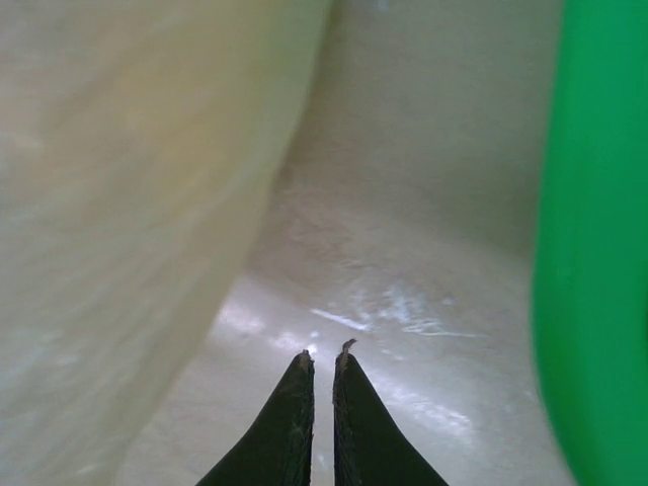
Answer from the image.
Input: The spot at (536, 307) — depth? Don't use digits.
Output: fifteen centimetres
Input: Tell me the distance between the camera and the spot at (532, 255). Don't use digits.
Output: fifteen centimetres
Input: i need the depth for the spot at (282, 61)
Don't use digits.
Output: seventeen centimetres
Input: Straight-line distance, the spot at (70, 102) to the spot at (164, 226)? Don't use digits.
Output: eight centimetres
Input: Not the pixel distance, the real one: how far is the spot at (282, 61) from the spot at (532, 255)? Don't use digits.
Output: thirteen centimetres
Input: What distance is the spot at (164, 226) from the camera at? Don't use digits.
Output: twenty centimetres
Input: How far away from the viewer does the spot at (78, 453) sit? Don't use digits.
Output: twenty-three centimetres
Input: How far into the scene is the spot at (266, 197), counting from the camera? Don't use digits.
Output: eighteen centimetres
